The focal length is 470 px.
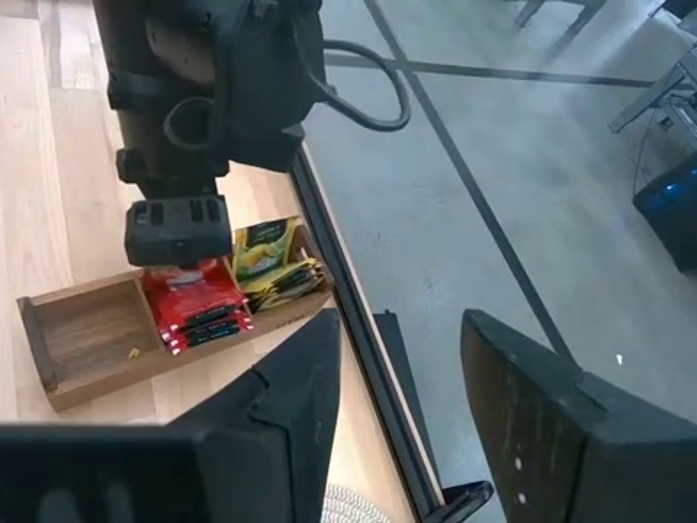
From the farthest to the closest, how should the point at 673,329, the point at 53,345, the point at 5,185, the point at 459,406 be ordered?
the point at 673,329, the point at 459,406, the point at 5,185, the point at 53,345

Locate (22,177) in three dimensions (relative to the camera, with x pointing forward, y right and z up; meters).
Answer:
(0.443, -0.308, 0.079)

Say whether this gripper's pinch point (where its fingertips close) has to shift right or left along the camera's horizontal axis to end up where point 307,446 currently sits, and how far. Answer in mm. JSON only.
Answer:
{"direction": "left", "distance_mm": 18}

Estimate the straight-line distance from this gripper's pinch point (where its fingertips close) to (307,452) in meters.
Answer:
0.041

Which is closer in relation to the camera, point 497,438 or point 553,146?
point 497,438

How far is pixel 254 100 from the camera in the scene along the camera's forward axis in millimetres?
224

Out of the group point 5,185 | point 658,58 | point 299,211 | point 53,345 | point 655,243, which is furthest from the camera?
point 658,58

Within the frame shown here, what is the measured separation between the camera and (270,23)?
0.206 metres

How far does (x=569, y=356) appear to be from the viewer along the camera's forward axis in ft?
5.769

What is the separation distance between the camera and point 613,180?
2.506 meters

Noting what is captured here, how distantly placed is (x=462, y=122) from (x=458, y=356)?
1.189 meters

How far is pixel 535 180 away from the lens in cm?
222.7

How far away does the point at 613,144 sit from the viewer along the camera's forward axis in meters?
2.702

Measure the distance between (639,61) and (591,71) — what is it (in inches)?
25.22

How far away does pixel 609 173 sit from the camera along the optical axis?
2.520 metres

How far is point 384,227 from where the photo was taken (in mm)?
1733

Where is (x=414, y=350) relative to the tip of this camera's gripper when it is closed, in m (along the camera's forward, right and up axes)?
(1.407, 0.200, -0.268)

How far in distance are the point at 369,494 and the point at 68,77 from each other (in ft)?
1.748

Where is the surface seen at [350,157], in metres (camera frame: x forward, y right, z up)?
(1.844, 0.008, 0.406)

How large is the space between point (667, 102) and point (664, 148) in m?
0.372

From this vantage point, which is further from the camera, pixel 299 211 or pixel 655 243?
pixel 655 243

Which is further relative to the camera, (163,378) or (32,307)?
(163,378)

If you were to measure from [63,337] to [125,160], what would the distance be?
18.4 centimetres

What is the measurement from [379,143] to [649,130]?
6.821 feet

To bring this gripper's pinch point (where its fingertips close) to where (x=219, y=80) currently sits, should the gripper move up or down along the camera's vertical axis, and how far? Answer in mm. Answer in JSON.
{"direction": "up", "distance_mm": 99}

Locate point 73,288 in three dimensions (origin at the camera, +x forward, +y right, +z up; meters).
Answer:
(0.367, -0.214, -0.021)

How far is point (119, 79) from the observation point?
256 mm
